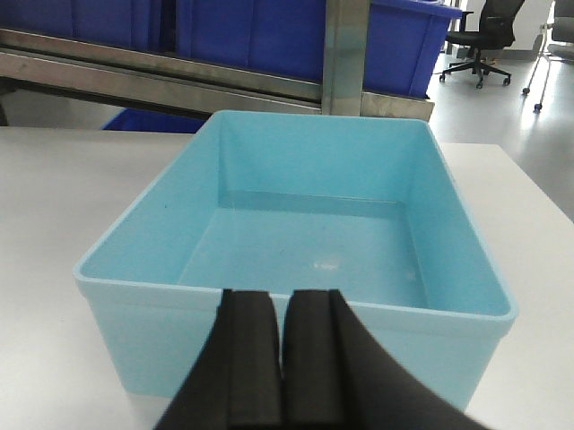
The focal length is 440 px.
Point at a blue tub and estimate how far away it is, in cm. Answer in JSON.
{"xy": [305, 242], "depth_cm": 45.6}
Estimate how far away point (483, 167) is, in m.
0.676
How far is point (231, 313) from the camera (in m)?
0.095
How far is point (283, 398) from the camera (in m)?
0.076
